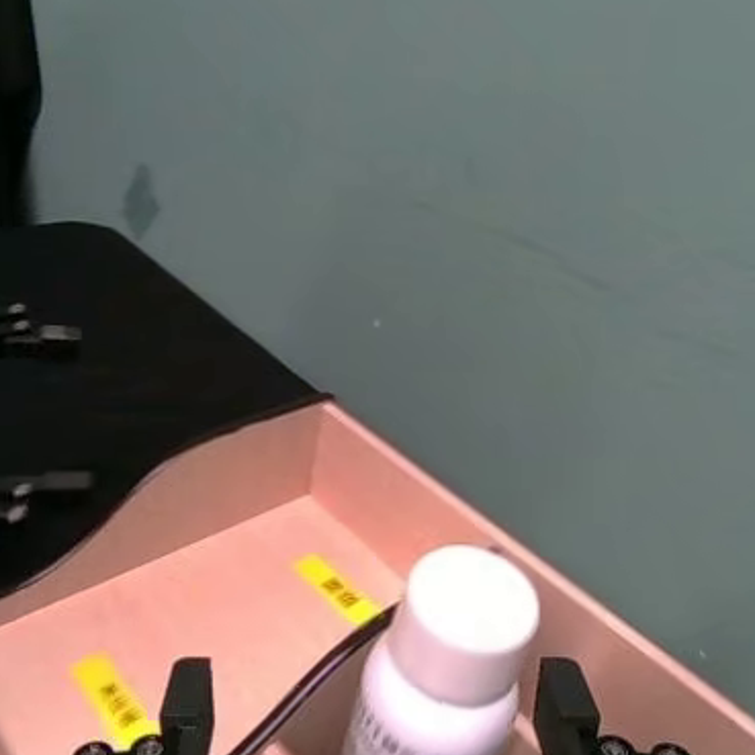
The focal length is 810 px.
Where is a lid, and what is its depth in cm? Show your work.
Pixel: (463, 629)
Edges: (437, 698), (491, 553)
Span in pixels = sqrt((491 - 437)^2 + (698 - 553)^2) = 155 px
Real span ≈ 4.0 cm
Depth = focal length * real span / span in pixels = 810 * 4.0 / 155 = 20.9 cm
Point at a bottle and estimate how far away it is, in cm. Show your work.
Pixel: (436, 700)
Edges: (363, 679), (512, 718)
Span in pixels = sqrt((512 - 363)^2 + (718 - 679)^2) = 154 px
Real span ≈ 4.1 cm
Depth = focal length * real span / span in pixels = 810 * 4.1 / 154 = 21.6 cm
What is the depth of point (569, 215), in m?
0.434
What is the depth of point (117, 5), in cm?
72.6
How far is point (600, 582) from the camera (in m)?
0.484
